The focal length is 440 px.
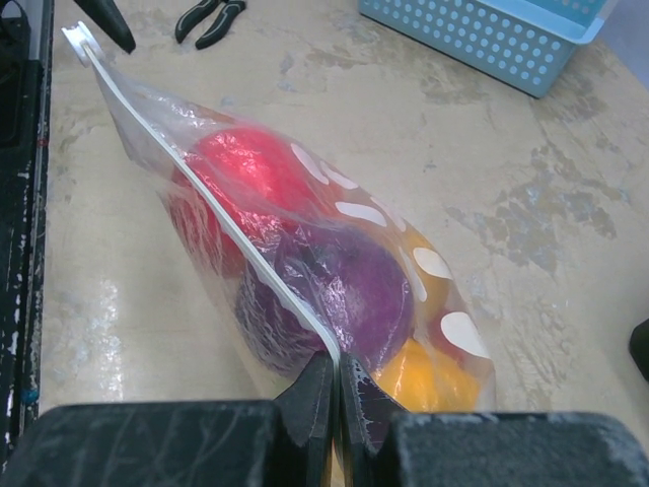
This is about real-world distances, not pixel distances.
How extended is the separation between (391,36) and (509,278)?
0.360 meters

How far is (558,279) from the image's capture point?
1.294ft

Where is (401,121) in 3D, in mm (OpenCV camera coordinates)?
(86, -136, 490)

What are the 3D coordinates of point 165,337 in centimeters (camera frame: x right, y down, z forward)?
(-12.5, 7.4, 35.2)

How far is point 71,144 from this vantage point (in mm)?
450

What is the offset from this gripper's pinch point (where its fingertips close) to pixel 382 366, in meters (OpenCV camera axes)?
(0.018, 0.008, 0.018)

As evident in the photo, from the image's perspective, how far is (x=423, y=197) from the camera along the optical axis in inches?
17.18

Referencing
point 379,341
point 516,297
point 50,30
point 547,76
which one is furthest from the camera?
point 50,30

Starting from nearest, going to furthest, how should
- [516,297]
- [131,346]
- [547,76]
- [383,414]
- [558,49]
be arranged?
[383,414] < [131,346] < [516,297] < [558,49] < [547,76]

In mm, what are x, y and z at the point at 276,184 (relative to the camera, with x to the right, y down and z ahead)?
(-22, -27, 201)

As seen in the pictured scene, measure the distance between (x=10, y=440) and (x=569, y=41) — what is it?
0.604 meters

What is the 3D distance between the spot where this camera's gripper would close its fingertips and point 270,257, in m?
0.046

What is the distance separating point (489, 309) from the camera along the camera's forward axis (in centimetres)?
37.6

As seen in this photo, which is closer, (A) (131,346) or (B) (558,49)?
(A) (131,346)

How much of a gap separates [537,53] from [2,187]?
56.1cm

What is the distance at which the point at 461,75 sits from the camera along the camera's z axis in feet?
1.765

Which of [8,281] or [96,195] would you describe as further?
[96,195]

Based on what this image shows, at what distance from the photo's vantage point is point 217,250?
0.592ft

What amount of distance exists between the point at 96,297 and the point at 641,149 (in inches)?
23.06

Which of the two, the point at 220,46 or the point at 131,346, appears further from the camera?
the point at 220,46

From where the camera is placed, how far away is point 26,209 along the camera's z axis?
15.98 inches

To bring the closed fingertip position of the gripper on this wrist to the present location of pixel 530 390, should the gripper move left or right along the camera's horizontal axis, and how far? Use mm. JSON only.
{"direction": "right", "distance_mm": 161}

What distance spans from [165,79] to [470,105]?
1.151 feet

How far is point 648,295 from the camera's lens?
39.0cm

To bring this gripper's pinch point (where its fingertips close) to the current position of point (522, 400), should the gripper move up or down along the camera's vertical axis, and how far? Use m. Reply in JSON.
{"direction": "down", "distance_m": 0.086}

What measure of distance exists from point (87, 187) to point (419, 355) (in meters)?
0.375

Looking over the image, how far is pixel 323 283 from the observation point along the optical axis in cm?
16.7
